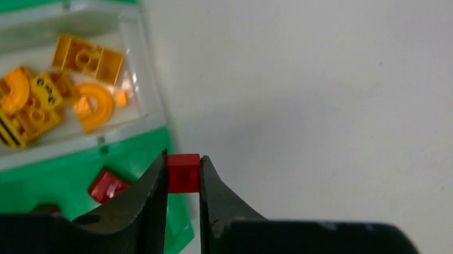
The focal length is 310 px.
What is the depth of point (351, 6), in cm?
35.8
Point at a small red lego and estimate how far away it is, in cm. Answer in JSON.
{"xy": [183, 165], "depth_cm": 13.9}
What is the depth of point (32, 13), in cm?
24.5
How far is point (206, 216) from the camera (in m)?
0.081
